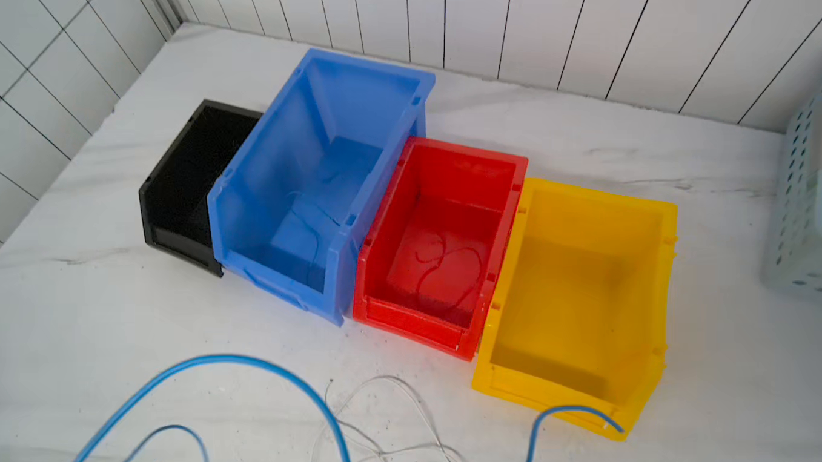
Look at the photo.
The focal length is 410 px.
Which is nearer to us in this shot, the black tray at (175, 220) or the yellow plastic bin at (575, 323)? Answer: yellow plastic bin
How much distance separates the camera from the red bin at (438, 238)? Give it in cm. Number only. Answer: 45.1
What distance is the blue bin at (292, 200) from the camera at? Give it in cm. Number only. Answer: 50.7
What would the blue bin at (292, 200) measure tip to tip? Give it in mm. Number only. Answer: 248
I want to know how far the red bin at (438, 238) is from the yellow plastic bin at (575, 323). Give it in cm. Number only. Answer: 15.7
